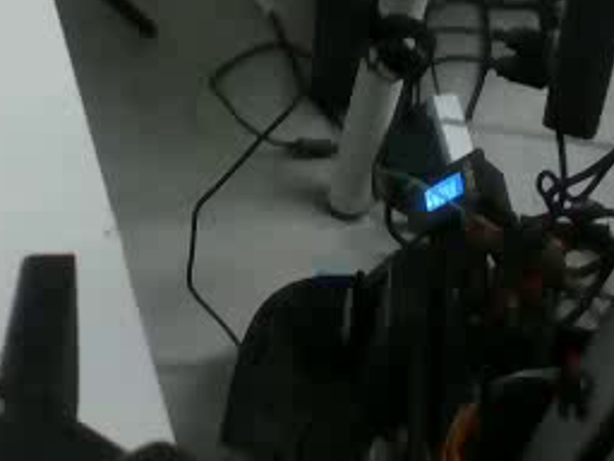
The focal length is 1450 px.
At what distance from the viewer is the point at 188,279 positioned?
4.422ft

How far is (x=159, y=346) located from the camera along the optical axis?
1.312 metres

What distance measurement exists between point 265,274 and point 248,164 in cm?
12.4

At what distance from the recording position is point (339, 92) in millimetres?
1455

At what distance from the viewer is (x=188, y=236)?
1.374m

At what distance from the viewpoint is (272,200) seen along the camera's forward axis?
140.8 centimetres

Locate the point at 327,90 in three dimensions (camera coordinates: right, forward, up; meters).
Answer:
(0.021, 1.455, 0.141)

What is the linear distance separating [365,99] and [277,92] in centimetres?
23.3

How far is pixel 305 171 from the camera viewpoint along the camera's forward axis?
4.689ft

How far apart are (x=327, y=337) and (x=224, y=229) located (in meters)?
0.253

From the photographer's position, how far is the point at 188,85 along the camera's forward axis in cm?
146.9

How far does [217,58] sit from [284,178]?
162 mm

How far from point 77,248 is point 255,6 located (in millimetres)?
867

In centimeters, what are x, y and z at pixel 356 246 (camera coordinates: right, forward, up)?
(4.6, 138.8, -1.5)

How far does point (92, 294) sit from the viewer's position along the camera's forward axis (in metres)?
0.696

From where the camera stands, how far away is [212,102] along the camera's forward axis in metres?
1.462

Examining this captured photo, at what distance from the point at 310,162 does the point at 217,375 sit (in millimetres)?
251

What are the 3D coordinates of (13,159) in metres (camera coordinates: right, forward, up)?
(-0.150, 0.730, 0.036)
